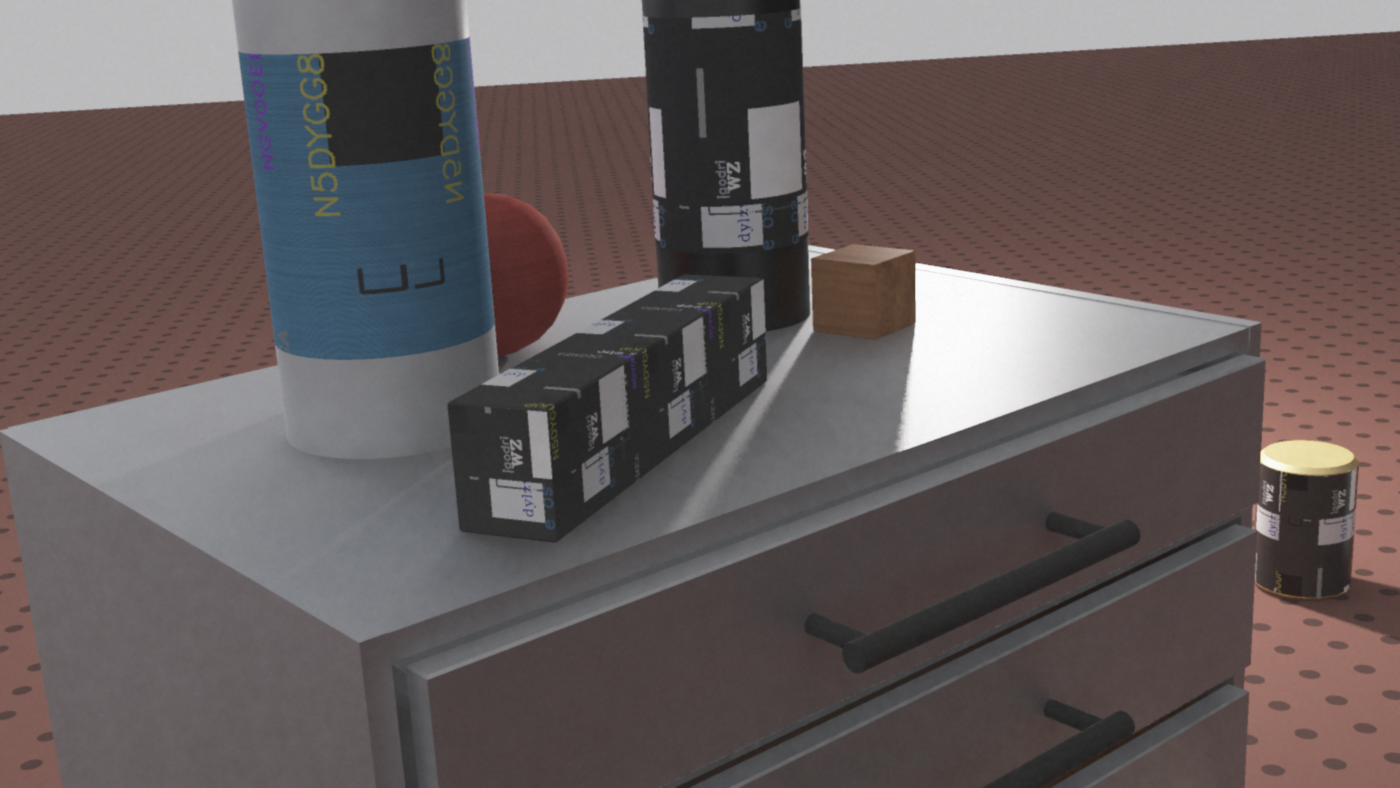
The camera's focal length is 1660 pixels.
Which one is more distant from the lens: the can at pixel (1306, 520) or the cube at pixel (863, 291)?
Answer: can
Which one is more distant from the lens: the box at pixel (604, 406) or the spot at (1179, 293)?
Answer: spot at (1179, 293)
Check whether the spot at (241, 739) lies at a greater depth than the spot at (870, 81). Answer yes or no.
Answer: no
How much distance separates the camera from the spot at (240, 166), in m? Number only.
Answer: 3.92
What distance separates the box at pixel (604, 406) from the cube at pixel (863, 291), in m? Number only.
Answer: 0.24
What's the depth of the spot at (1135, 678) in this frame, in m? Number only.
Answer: 0.74
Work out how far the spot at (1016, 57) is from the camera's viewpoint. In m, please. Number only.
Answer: 5.50
